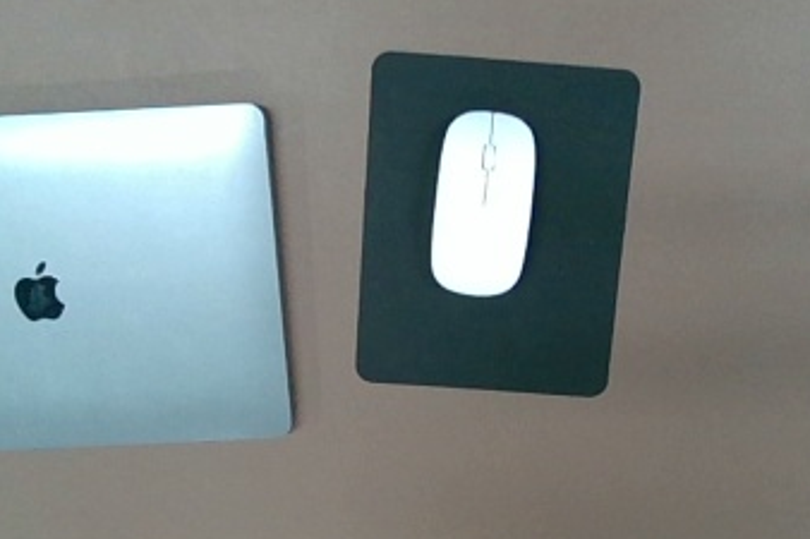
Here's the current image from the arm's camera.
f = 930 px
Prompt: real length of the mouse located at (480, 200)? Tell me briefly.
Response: Somewhere around 11.3 centimetres.

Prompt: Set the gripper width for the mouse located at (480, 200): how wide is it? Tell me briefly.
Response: roughly 5.8 centimetres

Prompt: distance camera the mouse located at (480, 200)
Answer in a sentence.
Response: The camera is 56.0 centimetres from the mouse located at (480, 200).

